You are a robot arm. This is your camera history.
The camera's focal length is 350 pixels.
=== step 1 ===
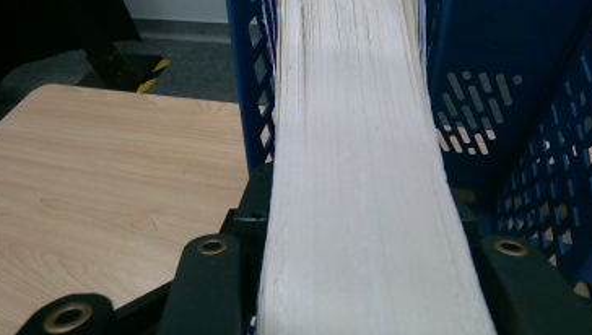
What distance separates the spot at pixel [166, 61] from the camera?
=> 1.589 m.
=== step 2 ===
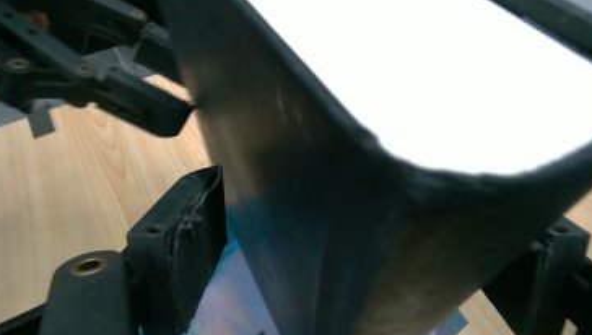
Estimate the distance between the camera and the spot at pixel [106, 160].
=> 0.353 m.
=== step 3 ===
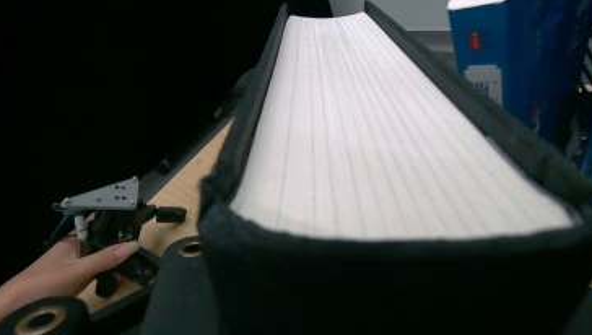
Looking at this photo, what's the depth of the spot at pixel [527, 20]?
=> 0.186 m.
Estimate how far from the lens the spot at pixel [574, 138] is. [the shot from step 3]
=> 0.352 m.
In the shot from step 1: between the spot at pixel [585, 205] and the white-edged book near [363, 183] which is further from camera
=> The spot at pixel [585, 205].
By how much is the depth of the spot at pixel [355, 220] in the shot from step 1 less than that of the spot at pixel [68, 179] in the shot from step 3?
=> 1.291 m.
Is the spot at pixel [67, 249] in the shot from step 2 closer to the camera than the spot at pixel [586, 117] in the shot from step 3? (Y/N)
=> Y.
